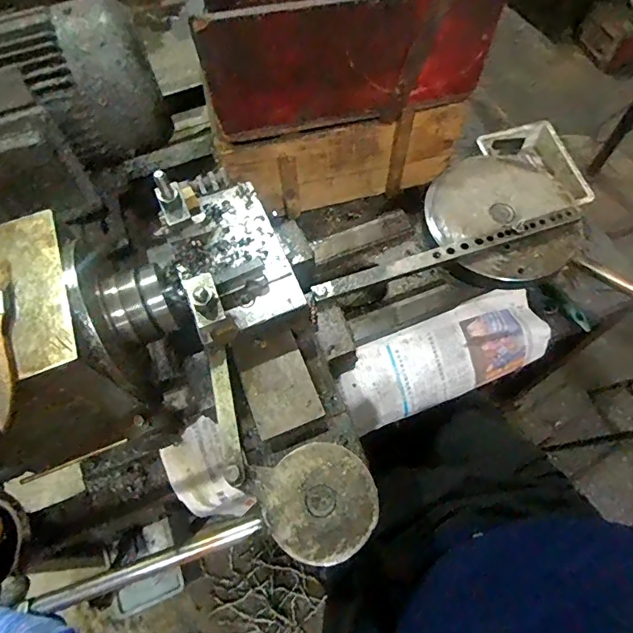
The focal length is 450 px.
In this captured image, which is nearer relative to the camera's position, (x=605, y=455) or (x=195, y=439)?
(x=195, y=439)

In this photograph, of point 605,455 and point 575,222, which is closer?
point 575,222

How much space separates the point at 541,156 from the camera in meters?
0.79

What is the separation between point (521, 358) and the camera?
641mm

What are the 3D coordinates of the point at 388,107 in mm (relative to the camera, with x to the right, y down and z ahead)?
(96, -279, 606)

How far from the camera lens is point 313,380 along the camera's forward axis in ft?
1.56

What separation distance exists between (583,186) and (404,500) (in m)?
0.54

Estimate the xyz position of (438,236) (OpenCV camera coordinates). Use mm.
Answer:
(150, -99, 560)

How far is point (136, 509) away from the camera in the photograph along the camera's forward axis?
23.96 inches

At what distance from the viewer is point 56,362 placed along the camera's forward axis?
1.112 ft

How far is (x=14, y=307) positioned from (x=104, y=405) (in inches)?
5.00

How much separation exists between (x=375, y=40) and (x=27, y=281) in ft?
1.47

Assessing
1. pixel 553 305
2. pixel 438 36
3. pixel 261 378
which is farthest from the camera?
pixel 553 305

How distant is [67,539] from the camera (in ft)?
1.95

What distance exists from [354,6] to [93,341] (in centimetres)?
43.5

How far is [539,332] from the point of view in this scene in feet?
2.11

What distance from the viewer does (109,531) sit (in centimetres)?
60.8

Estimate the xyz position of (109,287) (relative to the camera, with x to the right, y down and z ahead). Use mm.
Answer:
(-191, -27, 418)

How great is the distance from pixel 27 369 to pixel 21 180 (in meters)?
0.31

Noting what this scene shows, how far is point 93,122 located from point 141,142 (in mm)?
64

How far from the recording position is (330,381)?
1.579ft

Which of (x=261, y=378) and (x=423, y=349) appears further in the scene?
(x=423, y=349)

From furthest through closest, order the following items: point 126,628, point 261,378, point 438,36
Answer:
point 126,628 > point 438,36 > point 261,378
